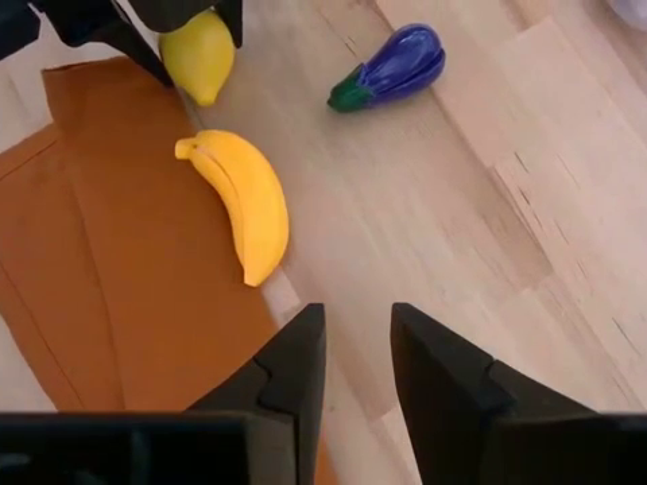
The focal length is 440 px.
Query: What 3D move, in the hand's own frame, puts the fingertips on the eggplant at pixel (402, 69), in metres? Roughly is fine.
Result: Right 0.03 metres, then up 0.06 metres, then forward 0.18 metres.
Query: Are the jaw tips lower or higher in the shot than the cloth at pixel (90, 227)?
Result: Lower.
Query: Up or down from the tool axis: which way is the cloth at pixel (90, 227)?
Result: Down.
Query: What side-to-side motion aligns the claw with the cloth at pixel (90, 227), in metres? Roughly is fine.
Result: Left 0.15 metres.
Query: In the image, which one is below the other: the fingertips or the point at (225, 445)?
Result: The point at (225, 445).
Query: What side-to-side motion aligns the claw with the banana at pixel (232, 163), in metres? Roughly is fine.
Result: Left 0.06 metres.
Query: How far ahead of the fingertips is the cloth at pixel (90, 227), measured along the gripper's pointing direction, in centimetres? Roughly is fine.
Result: About 16 centimetres.
